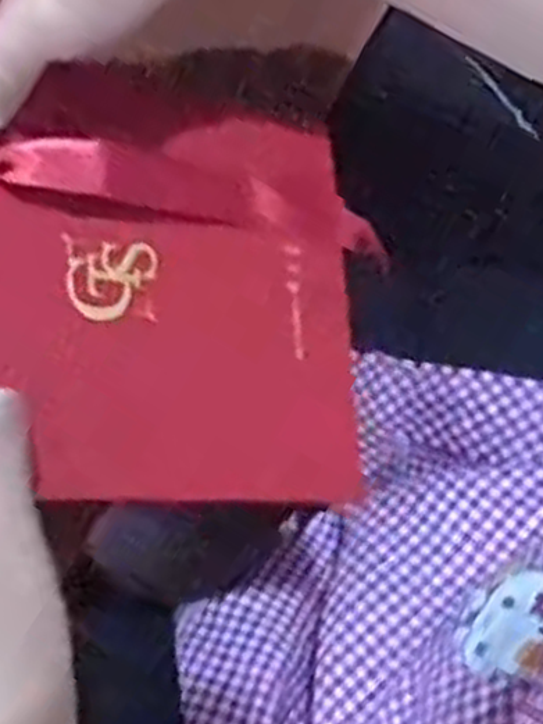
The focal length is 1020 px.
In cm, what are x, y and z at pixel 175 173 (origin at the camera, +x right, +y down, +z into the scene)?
(-3.2, -6.2, 34.0)

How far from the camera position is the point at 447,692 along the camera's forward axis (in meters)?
0.362

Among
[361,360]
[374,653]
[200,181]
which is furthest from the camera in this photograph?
[361,360]

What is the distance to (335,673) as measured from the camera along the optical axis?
0.409 m

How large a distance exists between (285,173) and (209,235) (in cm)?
4.2

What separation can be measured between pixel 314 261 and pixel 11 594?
16.4cm

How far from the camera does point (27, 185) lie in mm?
314

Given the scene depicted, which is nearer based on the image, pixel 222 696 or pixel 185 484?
pixel 185 484

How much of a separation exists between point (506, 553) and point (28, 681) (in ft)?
0.755

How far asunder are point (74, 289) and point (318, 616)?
18.6cm

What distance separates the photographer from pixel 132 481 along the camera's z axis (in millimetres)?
320

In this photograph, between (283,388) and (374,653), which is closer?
(283,388)

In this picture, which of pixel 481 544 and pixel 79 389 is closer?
pixel 79 389

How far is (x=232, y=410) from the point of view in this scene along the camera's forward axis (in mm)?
339

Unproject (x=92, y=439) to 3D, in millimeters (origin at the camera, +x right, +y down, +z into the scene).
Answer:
(-56, 24, 317)

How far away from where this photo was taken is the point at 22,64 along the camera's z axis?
0.298 meters

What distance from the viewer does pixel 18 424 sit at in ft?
0.936

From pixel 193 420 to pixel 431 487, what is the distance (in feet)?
0.494

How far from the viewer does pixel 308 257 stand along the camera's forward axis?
36.5cm

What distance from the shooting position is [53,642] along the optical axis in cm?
26.0

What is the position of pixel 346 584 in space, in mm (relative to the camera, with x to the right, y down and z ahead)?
(32, 94, 431)

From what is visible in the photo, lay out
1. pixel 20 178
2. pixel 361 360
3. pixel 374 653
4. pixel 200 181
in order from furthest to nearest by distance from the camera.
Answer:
pixel 361 360 > pixel 374 653 > pixel 200 181 > pixel 20 178
